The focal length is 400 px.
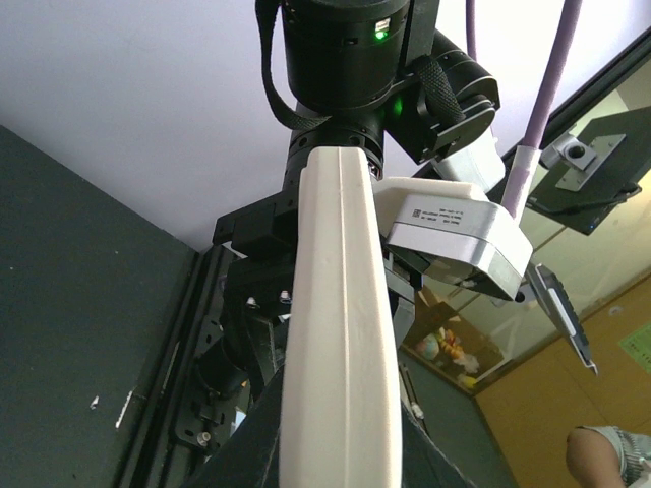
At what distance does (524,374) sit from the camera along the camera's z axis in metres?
3.389

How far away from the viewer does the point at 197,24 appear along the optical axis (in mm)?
580

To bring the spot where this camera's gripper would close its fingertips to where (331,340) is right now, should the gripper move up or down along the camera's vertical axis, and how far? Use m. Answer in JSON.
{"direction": "up", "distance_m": 0.017}

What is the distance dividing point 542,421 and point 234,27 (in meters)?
3.476

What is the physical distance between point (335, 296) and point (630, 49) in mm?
817

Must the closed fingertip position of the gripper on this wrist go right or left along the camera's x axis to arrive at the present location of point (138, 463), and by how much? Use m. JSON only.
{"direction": "left", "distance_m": 0.181}

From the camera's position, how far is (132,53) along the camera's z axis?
58.9 cm

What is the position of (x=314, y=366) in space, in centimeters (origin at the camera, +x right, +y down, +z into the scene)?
(-0.2, 2.0, 6.7)

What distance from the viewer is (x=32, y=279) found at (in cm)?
43.2

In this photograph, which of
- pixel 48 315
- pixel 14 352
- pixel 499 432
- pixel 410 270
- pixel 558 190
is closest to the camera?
pixel 410 270

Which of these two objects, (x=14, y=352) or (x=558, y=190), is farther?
(x=558, y=190)

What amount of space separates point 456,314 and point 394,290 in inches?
128.13

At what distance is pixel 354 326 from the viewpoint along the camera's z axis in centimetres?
7.2

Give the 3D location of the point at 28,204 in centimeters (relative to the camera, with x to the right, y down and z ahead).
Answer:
(-37.7, -5.4, 49.9)

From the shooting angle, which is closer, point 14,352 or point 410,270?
point 410,270

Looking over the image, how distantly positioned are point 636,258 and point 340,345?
3.572 metres

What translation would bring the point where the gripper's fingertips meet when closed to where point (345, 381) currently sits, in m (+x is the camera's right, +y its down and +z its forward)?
(0.002, -0.011, -0.031)

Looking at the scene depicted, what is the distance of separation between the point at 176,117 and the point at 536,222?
2.584 meters

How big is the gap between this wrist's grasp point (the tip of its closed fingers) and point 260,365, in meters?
0.091

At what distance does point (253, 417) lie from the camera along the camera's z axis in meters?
0.074

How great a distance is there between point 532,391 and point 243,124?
346.0 centimetres

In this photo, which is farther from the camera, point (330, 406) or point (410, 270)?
point (410, 270)

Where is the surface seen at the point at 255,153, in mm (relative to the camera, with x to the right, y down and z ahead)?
(-122, -162, 686)

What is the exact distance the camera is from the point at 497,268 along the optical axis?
5.35 inches

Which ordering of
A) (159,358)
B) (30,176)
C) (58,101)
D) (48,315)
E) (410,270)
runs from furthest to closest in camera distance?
(58,101) > (30,176) > (159,358) > (48,315) > (410,270)

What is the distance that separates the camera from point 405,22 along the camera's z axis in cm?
19.0

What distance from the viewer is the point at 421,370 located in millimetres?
3224
